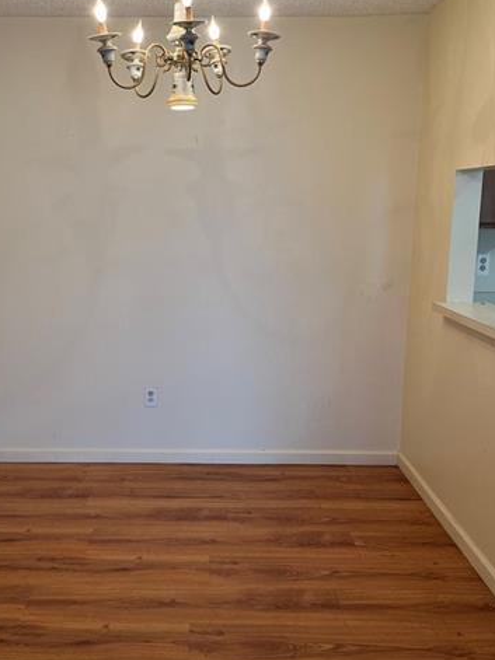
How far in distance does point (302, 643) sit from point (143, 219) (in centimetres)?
252

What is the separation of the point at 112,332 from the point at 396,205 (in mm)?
1766

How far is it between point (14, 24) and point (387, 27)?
1998 mm

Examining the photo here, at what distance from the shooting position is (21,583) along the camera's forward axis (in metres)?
3.06

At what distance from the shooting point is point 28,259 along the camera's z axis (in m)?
4.30

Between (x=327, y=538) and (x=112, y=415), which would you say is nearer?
(x=327, y=538)

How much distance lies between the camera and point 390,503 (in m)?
4.04

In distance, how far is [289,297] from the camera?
4.44 m

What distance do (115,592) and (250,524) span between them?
898mm

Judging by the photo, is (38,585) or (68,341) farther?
(68,341)

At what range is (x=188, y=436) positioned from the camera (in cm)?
456

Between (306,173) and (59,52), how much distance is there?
1.49 meters

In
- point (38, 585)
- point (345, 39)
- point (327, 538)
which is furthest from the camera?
point (345, 39)

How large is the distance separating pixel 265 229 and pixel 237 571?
77.9 inches

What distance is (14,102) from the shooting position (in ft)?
13.7

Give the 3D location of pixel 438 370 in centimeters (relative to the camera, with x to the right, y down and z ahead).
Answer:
(96, 21, 394)

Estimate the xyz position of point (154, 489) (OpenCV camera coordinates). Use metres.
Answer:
(-0.51, 0.89, 4.13)

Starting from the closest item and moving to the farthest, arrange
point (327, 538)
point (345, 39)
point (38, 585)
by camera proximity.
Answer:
point (38, 585)
point (327, 538)
point (345, 39)

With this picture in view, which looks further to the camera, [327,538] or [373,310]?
[373,310]

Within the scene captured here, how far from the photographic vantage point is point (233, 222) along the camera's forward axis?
436 centimetres

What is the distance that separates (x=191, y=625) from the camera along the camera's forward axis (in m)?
2.79

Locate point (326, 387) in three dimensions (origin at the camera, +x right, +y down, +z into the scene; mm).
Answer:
(461, 344, 4535)

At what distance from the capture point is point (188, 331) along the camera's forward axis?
444 centimetres
